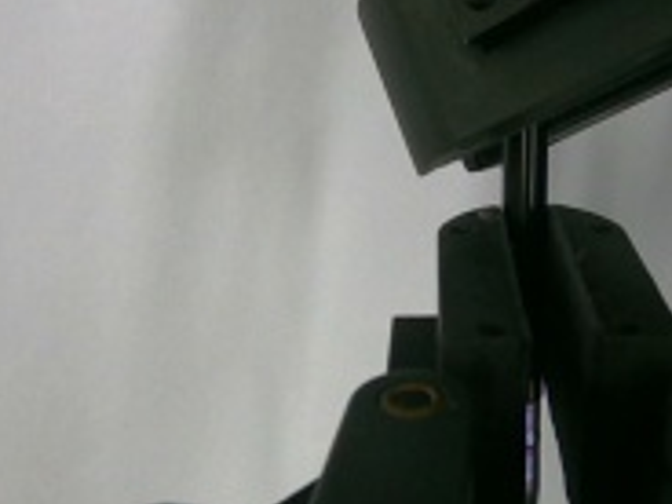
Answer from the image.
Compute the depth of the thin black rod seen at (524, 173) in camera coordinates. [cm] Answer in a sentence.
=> From the lens, the thin black rod seen at (524, 173) is about 9.2 cm away.
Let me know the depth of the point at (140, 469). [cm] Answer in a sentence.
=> Judging by eye, the point at (140, 469) is 19.2 cm from the camera.
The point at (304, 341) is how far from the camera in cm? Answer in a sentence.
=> The camera is separated from the point at (304, 341) by 18.6 cm.
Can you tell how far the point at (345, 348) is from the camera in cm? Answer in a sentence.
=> In camera coordinates, the point at (345, 348) has a depth of 18.6 cm.
